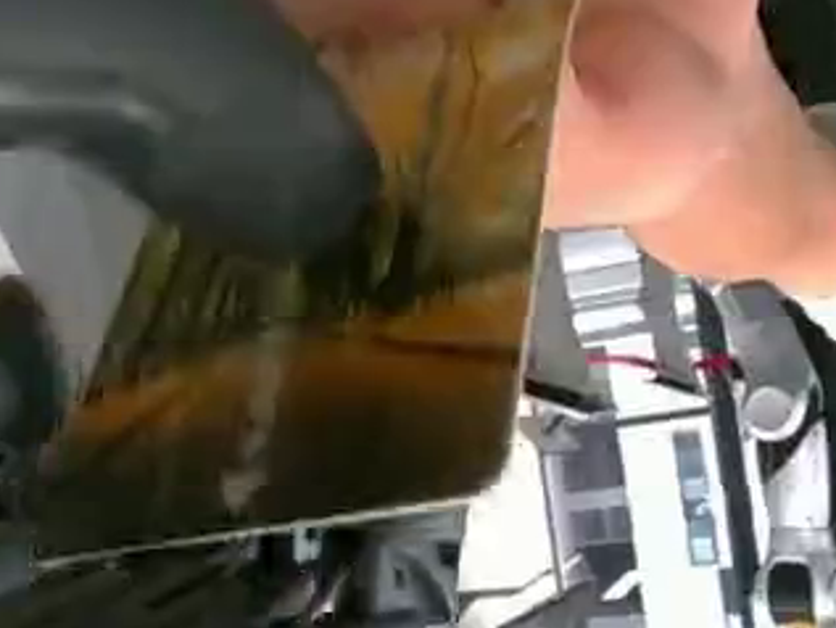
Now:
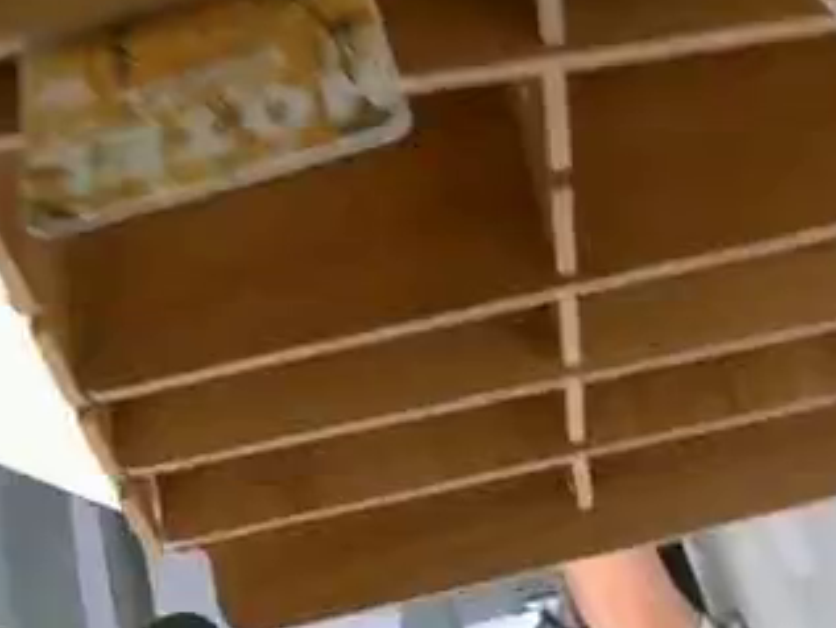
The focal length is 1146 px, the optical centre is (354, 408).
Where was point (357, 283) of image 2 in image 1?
out of view
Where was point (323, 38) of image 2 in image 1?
out of view
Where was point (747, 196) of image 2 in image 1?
out of view
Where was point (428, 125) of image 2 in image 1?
out of view
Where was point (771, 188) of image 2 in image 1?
out of view
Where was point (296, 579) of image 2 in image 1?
out of view
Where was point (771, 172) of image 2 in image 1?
out of view
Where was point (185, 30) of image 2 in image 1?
out of view
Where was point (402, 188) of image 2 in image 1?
out of view
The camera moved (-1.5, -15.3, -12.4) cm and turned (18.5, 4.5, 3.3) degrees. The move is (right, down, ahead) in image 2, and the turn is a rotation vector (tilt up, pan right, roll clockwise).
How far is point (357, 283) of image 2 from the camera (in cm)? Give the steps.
Same point in image 1: out of view, so can't triangulate
Depth by eye ≈ 23.2 cm
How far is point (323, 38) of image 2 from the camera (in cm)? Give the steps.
Same point in image 1: out of view, so can't triangulate
Depth by eye ≈ 16.5 cm
